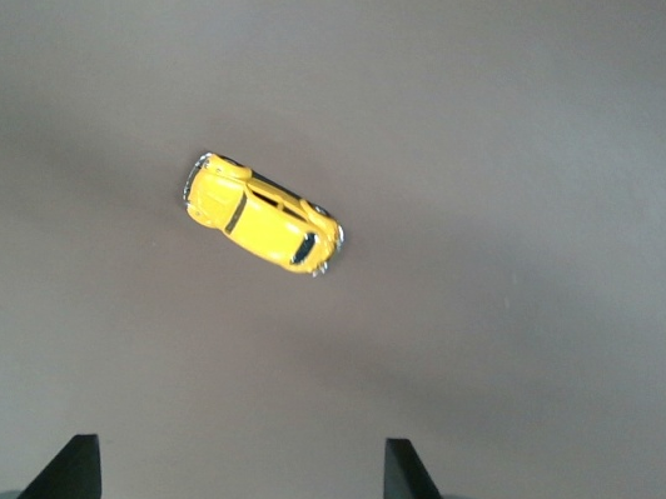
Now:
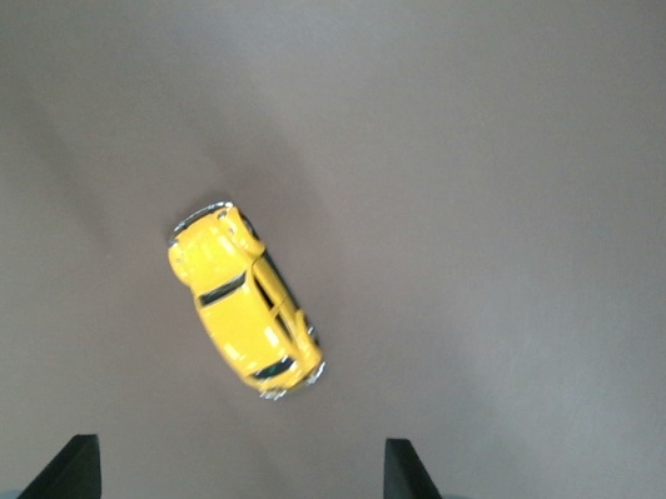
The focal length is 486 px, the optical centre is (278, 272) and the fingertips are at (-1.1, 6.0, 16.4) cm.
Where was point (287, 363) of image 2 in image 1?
[310, 238]
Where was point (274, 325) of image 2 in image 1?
[288, 217]
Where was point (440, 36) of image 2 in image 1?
out of view
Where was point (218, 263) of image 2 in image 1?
[224, 198]
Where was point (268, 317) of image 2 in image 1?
[279, 214]
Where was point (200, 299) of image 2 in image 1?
[226, 231]
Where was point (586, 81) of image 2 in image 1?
out of view
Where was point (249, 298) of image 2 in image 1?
[258, 207]
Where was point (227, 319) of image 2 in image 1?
[254, 233]
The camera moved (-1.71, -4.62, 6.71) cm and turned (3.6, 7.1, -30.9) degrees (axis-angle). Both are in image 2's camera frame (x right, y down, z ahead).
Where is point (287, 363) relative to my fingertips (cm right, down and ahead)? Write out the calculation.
In image 1: (310, 238)
Lens distortion: small
With the camera's turn undone = (310, 238) rotated by (-3.6, -7.1, 30.9) degrees = (257, 273)
Disparity in y = 273 - 363 = -90 px
Pixels from centre = 273 - 272 = 1 px
Depth = (focal length × move down - pixels from centre × move ahead) / disparity = (486 × (-4.62) - 1 × 6.71) / (-90) = (-2245.32 - 6.71) / (-90) = -2252.03 / (-90) = 25.0 cm
Right of the camera = (x - centre x) × depth / focal length = (287 - 278) × 25.0 / 486 = 0.5 cm
Down from the camera = (y - centre y) × depth / focal length = (363 - 272) × 25.0 / 486 = 4.7 cm
Offset = (right, down, depth) - fingertips = (0.5, 4.7, 25.0) - (-1.1, 6.0, 16.4) = (1.6, -1.3, 8.6) cm
If I closed now, would that point be between the fingertips? no
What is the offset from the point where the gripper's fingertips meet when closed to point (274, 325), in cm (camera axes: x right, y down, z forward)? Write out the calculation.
In image 1: (288, 217)
Lens distortion: small
With the camera's turn undone = (288, 217) rotated by (-3.6, -7.1, 30.9) degrees = (249, 243)
Disparity in y = 243 - 325 = -82 px
Pixels from centre = 243 - 272 = -29 px
Depth = (focal length × move down - pixels from centre × move ahead) / disparity = (486 × (-4.62) - (-29) × 6.71) / (-82) = (-2245.32 - (-194.59)) / (-82) = -2050.73 / (-82) = 25.0 cm
Right of the camera = (x - centre x) × depth / focal length = (274 - 278) × 25.0 / 486 = -0.2 cm
Down from the camera = (y - centre y) × depth / focal length = (325 - 272) × 25.0 / 486 = 2.7 cm
Offset = (right, down, depth) - fingertips = (-0.2, 2.7, 25.0) - (-1.1, 6.0, 16.4) = (0.9, -3.3, 8.6) cm
If I closed now, would that point be between the fingertips? no
